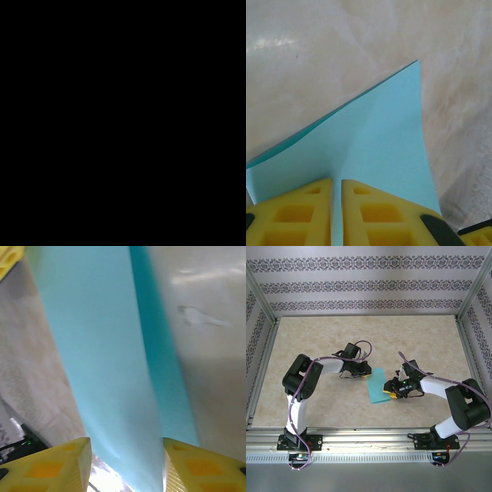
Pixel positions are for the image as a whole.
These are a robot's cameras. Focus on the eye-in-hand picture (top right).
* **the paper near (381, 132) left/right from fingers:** 2 cm right.
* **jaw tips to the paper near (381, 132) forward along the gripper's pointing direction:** 2 cm.
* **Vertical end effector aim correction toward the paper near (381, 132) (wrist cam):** Up.
